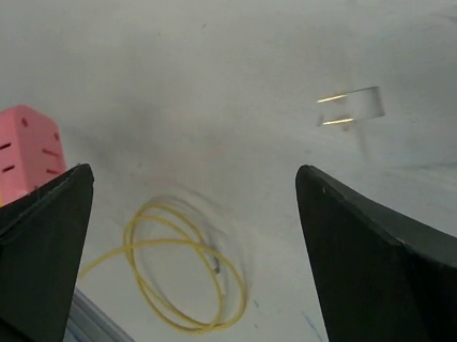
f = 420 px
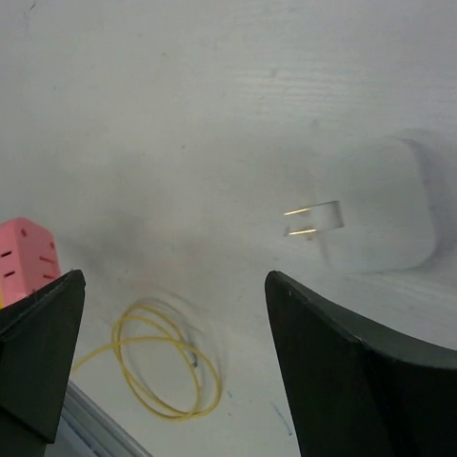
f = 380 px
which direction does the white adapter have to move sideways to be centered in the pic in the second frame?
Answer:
Left
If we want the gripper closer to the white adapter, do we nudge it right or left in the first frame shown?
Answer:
Right
